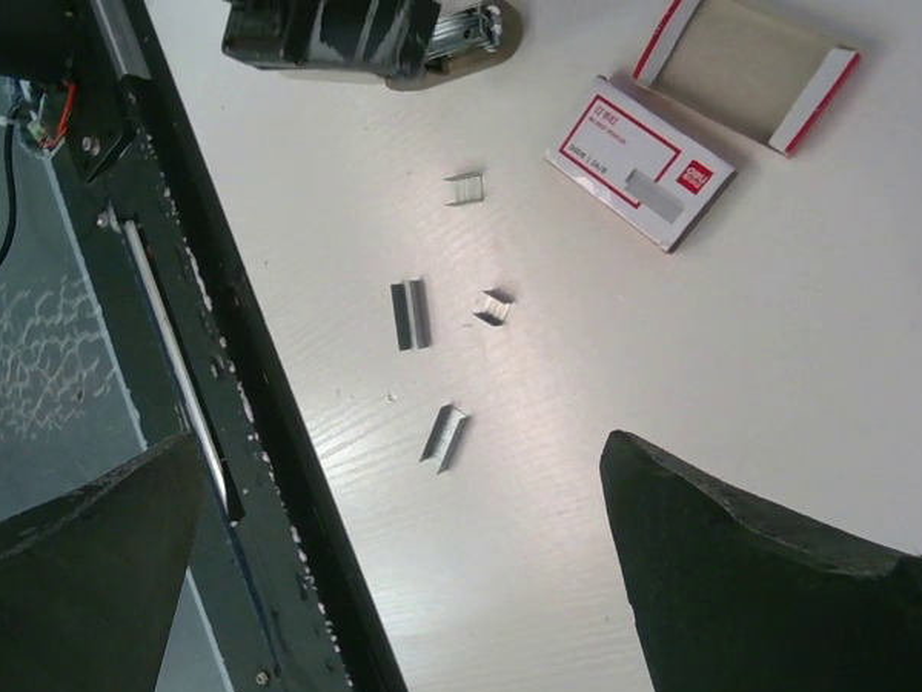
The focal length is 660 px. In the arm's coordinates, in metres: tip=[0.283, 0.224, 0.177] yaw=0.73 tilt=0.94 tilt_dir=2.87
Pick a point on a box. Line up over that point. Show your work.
Box: at (623, 153)
Spot straight below the gripper: (635, 362)
Offset right in the picture ≈ -0.005 m
Offset up in the picture ≈ 0.085 m
Picture right, in the arm's axes = (cos(yaw), sin(yaw)) = (cos(0.73), sin(0.73)) = (0.745, 0.667)
Picture up, in the arm's axes = (-sin(yaw), cos(yaw)) = (-0.667, 0.745)
Move = offset right × picture right + offset up × picture up = -0.005 × (0.745, 0.667) + 0.085 × (-0.667, 0.745) = (-0.060, 0.060) m
Target = tip + move = (0.283, 0.224) + (-0.060, 0.060) = (0.223, 0.284) m
Length of the move = √((-0.060)² + 0.060²) = 0.085 m
Lined up before moving (within 0.02 m)? 0.085 ≥ 0.02, so no
